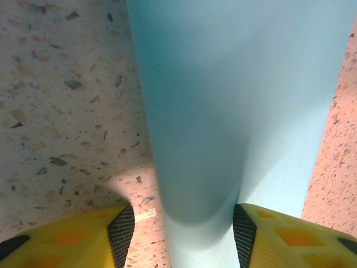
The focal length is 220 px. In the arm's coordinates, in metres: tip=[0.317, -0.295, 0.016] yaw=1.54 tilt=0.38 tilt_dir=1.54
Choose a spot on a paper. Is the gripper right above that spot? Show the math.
Paper: pixel (234, 100)
Spot straight below the gripper: (180, 210)
Error right in the image ≈ 0.021 m
Error up in the image ≈ 0.048 m
Image right, in the arm's axes = (cos(yaw), sin(yaw)) = (cos(1.54), sin(1.54)) = (0.031, 1.000)
Image up, in the arm's axes = (-sin(yaw), cos(yaw)) = (-1.000, 0.031)
Move = error right × image right + error up × image up = 0.021 × (0.031, 1.000) + 0.048 × (-1.000, 0.031) = (-0.047, 0.022) m
New position = tip + move = (0.317, -0.295) + (-0.047, 0.022) = (0.270, -0.273) m
Distance to move = √((-0.047)² + 0.022²) = 0.052 m
Lined up (within 0.02 m)? 0.052 ≥ 0.02, so no
